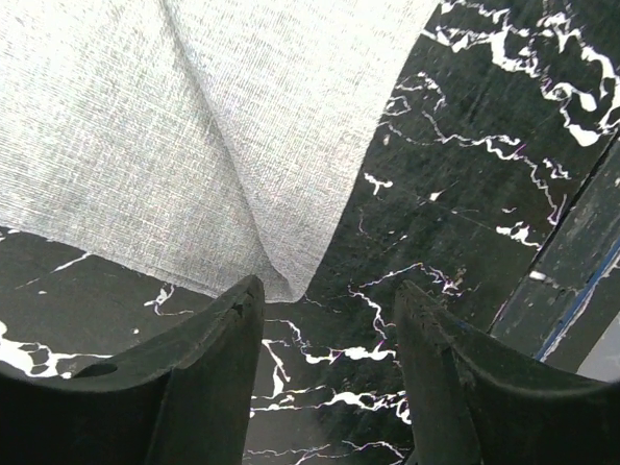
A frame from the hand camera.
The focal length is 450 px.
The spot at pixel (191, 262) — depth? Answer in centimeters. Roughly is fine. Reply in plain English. In camera coordinates, the spot at pixel (191, 262) has a depth of 18 cm.
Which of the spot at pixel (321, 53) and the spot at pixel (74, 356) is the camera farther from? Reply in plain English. Measured from the camera, the farther of the spot at pixel (321, 53) and the spot at pixel (74, 356) is the spot at pixel (74, 356).
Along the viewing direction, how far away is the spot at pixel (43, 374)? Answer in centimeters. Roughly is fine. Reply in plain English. The spot at pixel (43, 374) has a depth from the camera of 19 cm.
